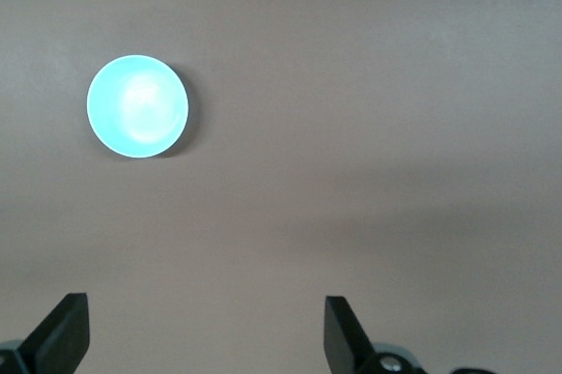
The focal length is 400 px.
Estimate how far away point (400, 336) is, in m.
0.552
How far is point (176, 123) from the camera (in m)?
0.499
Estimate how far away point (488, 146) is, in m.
0.513
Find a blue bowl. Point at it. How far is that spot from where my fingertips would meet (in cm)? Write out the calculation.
Where the fingertips would meet: pixel (210, 305), depth ≈ 16.4 cm
Blue bowl: pixel (136, 107), depth ≈ 50.9 cm
Forward = object depth - fingertip depth = 50.9 - 16.4 = 34.5 cm
Right of the fingertips ≈ -11.7 cm
Down from the fingertips ≈ -12.6 cm
Distance = √(forward² + right² + down²) = √(34.5² + (-11.7)² + (-12.6)²) = 38.5 cm
